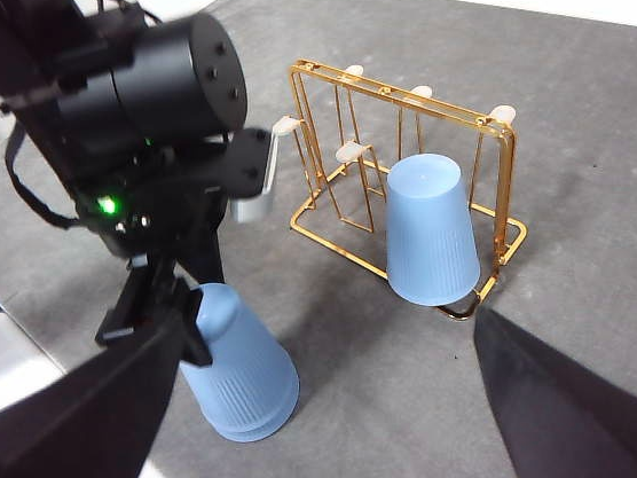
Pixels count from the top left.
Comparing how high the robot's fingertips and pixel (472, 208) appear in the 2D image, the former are lower.
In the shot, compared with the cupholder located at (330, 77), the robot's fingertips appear lower.
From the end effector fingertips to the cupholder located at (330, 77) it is 37.0 cm.
